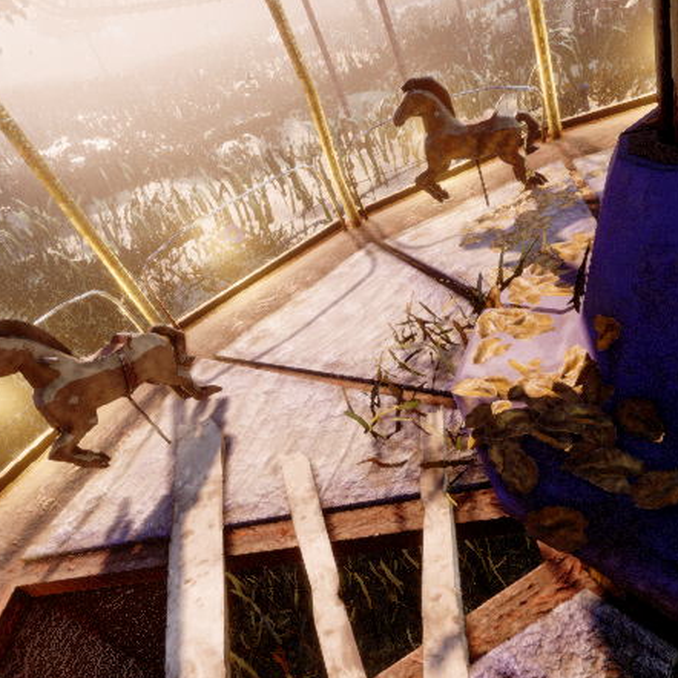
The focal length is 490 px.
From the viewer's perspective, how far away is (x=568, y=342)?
4.43 feet

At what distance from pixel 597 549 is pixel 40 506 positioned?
9.94 feet

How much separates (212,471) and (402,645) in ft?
5.29

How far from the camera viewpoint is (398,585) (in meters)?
2.95

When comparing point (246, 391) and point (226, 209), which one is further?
point (226, 209)

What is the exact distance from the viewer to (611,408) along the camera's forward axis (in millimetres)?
1095

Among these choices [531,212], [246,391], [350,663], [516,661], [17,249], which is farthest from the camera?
[17,249]

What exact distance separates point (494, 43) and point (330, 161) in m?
21.5

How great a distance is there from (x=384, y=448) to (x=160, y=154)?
23.4 metres

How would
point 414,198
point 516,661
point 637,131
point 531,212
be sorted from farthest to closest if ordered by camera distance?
point 414,198 > point 531,212 > point 516,661 > point 637,131

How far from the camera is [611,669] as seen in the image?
3.55ft

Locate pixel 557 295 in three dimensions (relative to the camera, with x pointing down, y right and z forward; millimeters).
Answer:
(-140, 717, 1556)

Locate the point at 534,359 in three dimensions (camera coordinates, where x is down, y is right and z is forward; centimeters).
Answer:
(6, 57, 137)

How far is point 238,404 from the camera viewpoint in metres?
3.00

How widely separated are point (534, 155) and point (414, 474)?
11.3 feet

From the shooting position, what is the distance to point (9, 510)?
2.93 meters

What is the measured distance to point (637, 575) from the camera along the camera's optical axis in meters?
0.80

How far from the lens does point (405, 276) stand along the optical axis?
11.4ft

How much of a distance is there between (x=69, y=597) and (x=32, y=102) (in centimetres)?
4474

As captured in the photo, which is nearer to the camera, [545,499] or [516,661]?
[545,499]

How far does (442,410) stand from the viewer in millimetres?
2125

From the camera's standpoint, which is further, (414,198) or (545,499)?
(414,198)

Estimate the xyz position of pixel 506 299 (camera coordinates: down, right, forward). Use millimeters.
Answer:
(-132, 589, 1675)
